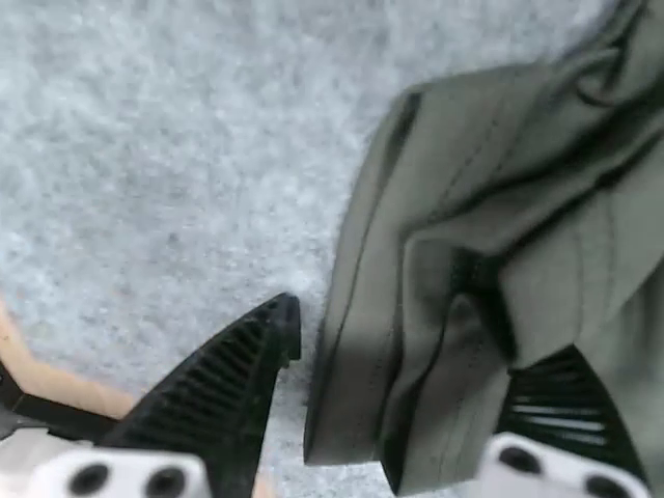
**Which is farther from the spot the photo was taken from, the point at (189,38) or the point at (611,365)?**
The point at (611,365).

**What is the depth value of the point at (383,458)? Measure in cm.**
12.7 centimetres.

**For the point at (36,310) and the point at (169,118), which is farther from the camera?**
The point at (36,310).

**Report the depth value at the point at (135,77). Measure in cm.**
8.5 centimetres.

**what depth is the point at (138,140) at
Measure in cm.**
9.2 centimetres.

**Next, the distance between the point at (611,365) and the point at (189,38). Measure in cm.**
11.3 centimetres.

